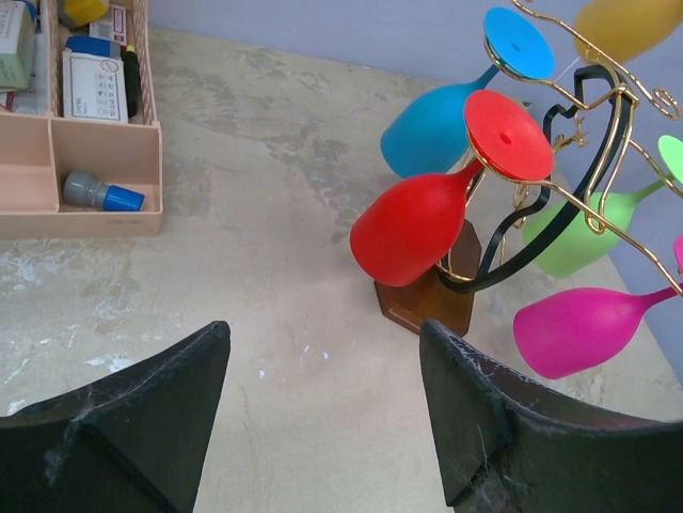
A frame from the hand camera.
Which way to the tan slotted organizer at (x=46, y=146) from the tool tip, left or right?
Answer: From what I can see, left.
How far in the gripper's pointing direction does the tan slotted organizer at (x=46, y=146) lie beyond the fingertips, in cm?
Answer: Something like 23.0 cm.
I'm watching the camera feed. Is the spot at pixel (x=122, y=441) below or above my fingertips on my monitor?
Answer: The spot at pixel (x=122, y=441) appears below the fingertips in the picture.
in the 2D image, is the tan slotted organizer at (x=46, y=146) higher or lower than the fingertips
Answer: In the 2D image, the tan slotted organizer at (x=46, y=146) appears higher than the fingertips.
